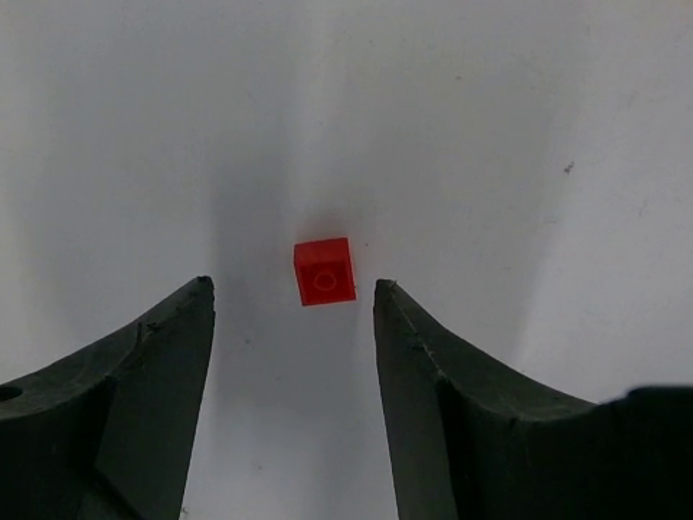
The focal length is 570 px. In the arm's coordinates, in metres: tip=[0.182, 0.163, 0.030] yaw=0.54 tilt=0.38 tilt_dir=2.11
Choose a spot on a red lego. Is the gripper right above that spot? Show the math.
Red lego: at (323, 260)
Going straight down, the gripper lands at: (293, 262)
Gap right in the picture ≈ 0.008 m
Gap up in the picture ≈ 0.002 m
Picture right, in the arm's axes = (cos(yaw), sin(yaw)) = (cos(0.54), sin(0.54)) = (0.858, 0.514)
Picture up, in the arm's axes = (-sin(yaw), cos(yaw)) = (-0.514, 0.858)
Move = gap right × picture right + gap up × picture up = 0.008 × (0.858, 0.514) + 0.002 × (-0.514, 0.858) = (0.006, 0.006) m
New position = tip + move = (0.182, 0.163) + (0.006, 0.006) = (0.188, 0.169) m
Length of the move = √(0.006² + 0.006²) = 0.008 m
Lined up (within 0.02 m)? 0.008 < 0.02, so yes
